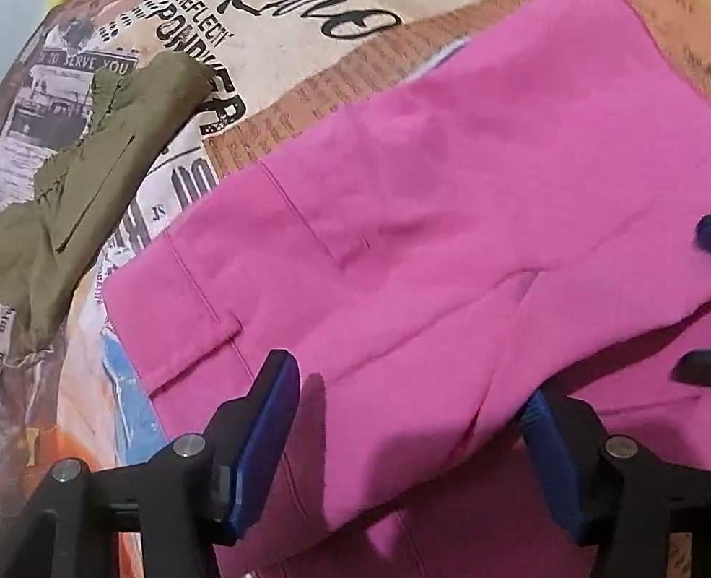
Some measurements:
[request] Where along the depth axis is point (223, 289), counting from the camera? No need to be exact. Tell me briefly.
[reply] Approximately 0.17 meters.
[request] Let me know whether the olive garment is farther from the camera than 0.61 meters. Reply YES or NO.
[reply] NO
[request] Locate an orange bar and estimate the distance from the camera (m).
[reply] I don't see the orange bar anywhere in the frame.
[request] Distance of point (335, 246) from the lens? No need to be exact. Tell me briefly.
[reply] I'd estimate 0.18 meters.
